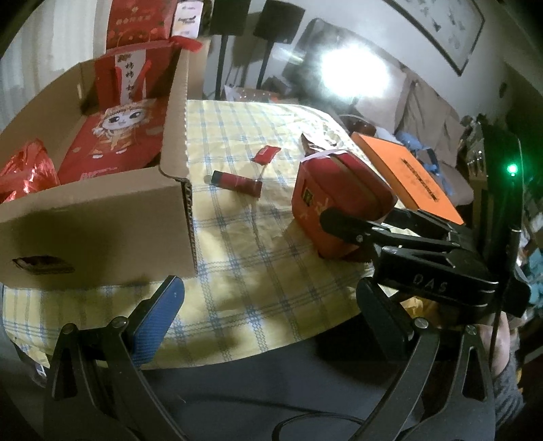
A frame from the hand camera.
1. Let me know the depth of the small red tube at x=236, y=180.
9.0 inches
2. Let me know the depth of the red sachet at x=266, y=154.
11.0 inches
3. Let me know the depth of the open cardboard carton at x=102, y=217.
2.8 inches
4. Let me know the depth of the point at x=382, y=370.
5.7 inches
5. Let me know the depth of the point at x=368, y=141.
15.8 inches
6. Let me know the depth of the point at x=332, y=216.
5.8 inches
